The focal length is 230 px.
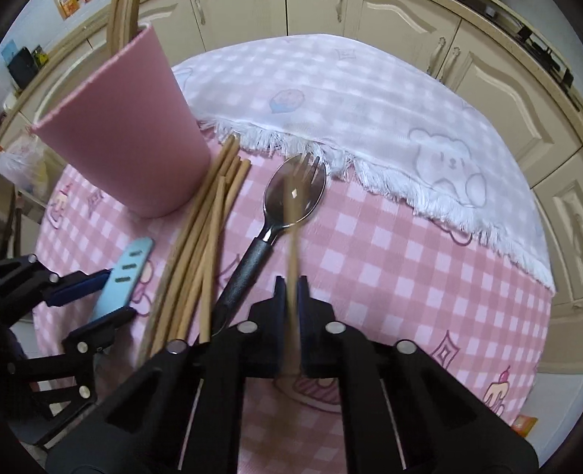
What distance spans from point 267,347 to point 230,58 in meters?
0.271

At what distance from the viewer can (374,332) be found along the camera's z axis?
0.119 meters

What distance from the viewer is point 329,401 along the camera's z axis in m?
0.108

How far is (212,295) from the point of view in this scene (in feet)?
0.403

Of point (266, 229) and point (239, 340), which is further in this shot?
point (266, 229)

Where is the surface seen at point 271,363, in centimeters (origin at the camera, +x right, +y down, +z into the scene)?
(-0.7, 4.2, 6.7)

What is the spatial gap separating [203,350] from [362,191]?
12.7 centimetres

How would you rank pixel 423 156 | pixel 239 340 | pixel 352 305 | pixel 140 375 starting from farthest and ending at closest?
pixel 423 156, pixel 352 305, pixel 239 340, pixel 140 375

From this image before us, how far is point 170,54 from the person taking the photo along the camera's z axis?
0.634 meters

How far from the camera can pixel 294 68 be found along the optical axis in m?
0.180

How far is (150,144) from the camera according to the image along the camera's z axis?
9.2 cm

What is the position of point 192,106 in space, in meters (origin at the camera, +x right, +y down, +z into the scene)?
(-0.090, -0.117, 0.169)

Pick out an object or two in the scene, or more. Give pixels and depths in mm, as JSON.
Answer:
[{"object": "fork", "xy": [290, 196], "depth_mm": 136}, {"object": "cup", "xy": [122, 144], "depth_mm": 78}, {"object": "single chopstick", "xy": [292, 234], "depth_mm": 135}]

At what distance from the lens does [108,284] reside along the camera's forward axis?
12.5cm

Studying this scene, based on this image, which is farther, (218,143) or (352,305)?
(218,143)

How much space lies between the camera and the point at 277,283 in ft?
0.380

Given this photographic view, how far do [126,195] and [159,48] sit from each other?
8.6 centimetres
